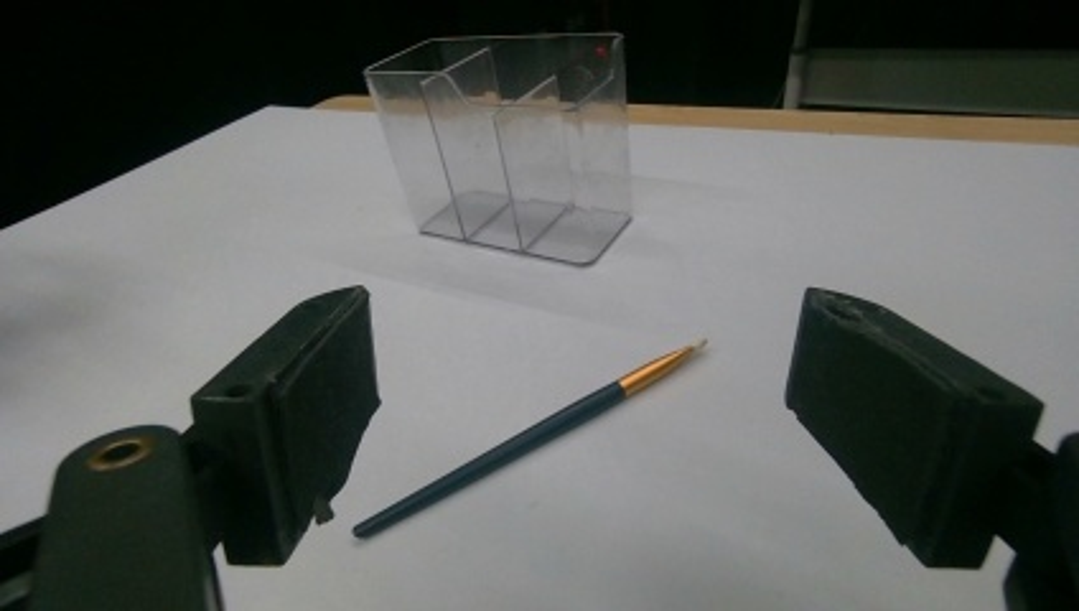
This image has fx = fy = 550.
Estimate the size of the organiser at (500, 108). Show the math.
Actual size ~ 13.2 cm
Edge pixels: (394, 156), (627, 146)
Size in the image = sqrt((627 - 394)**2 + (156 - 146)**2) = 233 px
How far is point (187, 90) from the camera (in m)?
0.82
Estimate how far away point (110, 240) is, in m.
0.42
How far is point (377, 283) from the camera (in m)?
0.32
